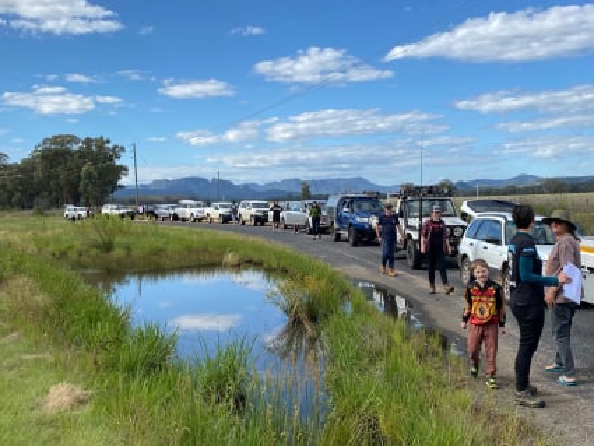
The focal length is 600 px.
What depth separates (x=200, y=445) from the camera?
4588 millimetres

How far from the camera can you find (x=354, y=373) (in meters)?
6.14

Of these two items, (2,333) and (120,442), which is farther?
(2,333)

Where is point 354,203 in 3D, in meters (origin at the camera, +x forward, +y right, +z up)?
(26.27, 2.54, 0.85)

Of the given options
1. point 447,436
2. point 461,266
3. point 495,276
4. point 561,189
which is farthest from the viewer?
point 561,189

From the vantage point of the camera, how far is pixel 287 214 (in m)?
38.1

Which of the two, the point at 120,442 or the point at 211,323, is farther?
the point at 211,323

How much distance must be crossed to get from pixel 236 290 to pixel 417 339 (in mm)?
8943

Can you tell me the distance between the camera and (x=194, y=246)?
79.5 feet

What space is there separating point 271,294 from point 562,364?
7769 millimetres

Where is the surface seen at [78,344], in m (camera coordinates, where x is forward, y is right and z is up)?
(8.66, -3.03, -1.71)

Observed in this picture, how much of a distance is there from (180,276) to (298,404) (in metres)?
15.0

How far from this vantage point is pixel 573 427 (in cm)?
511

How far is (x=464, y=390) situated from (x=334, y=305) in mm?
5859

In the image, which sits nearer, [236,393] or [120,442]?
[120,442]

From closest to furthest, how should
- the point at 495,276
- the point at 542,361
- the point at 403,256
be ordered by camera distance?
the point at 542,361, the point at 495,276, the point at 403,256

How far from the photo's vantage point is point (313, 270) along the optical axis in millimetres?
14765

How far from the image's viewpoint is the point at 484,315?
20.5ft

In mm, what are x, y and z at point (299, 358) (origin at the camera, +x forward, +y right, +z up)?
(8748, 48, -1984)

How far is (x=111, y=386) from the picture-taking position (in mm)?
6092

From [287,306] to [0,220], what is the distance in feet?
177

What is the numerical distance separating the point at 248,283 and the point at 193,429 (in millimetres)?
12844

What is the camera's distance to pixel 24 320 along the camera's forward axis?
9.77 metres
